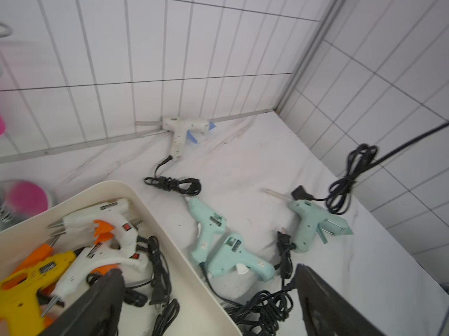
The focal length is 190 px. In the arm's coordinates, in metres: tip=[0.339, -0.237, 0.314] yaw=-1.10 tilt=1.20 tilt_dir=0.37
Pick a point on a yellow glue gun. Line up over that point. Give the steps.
Yellow glue gun: at (19, 290)
Spot straight below the gripper: (160, 321)
Gap right in the picture ≈ -0.190 m
Gap up in the picture ≈ 0.027 m
Picture right, in the arm's axes = (cos(yaw), sin(yaw)) = (cos(-1.10), sin(-1.10)) = (0.454, -0.891)
Picture up, in the arm's axes = (-sin(yaw), cos(yaw)) = (0.891, 0.454)
Move = gap right × picture right + gap up × picture up = -0.190 × (0.454, -0.891) + 0.027 × (0.891, 0.454) = (-0.062, 0.182) m
Goal = tip + move = (0.339, -0.237) + (-0.062, 0.182) = (0.277, -0.055) m
Length of the move = √((-0.062)² + 0.182²) = 0.192 m
Lined up to begin with (within 0.02 m)? 0.192 ≥ 0.02, so no
